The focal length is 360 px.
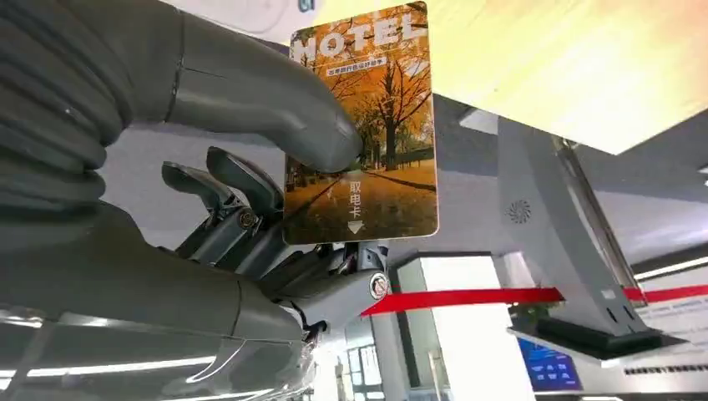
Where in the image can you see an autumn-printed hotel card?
(368, 125)

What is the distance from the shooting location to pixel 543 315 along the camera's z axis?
1327 mm
